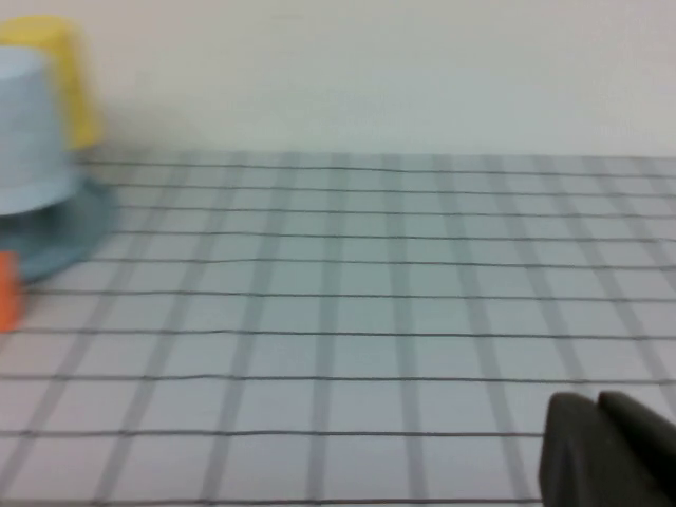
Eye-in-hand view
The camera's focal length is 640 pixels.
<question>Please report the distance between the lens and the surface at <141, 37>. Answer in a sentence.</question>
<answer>From the viewpoint of this photo, the surface at <141, 37> is 0.543 meters away.</answer>
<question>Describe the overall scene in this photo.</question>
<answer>A pale surface crossed by a grid of dark lines stretches back to a plain, light wall. Blurry yellow, light blue and orange objects sit at the left edge, and part of a dark gripper shows in the bottom right corner.</answer>
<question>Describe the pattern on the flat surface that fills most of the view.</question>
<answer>A grid of dark lines</answer>
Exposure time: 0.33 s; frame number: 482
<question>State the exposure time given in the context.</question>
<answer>0.33 s</answer>
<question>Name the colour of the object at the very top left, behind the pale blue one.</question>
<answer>Yellow</answer>
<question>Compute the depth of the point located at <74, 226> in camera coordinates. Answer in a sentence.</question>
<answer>The estimated depth of the point located at <74, 226> from the camera is 0.469 meters.</answer>
